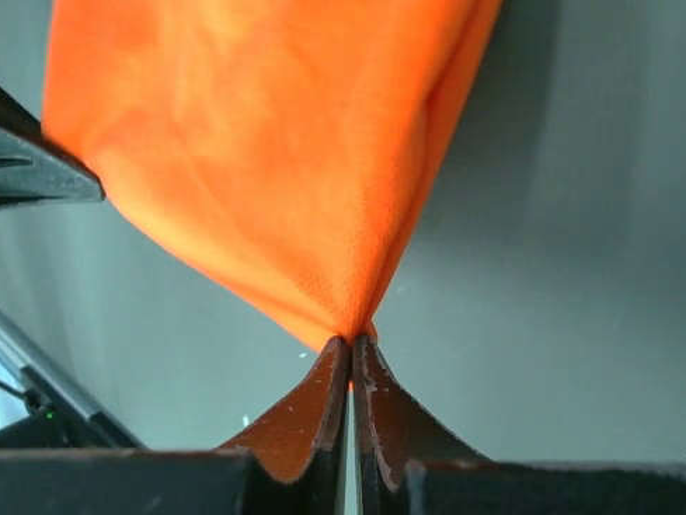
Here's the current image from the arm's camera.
In camera coordinates, the shirt @ x=268, y=114 has a depth of twenty centimetres.
As far as I can tell, the surface at x=307, y=382 is eleven centimetres from the camera.
Of the surface at x=674, y=261 and the surface at x=56, y=91, the more distant from the viewpoint is the surface at x=56, y=91.
Depth-wise, the surface at x=27, y=337 exceeds the surface at x=295, y=51 by forty-three centimetres.
Looking through the camera, the surface at x=668, y=344 is about fifteen centimetres away.
The camera sees the surface at x=357, y=14 at a depth of seventeen centimetres.
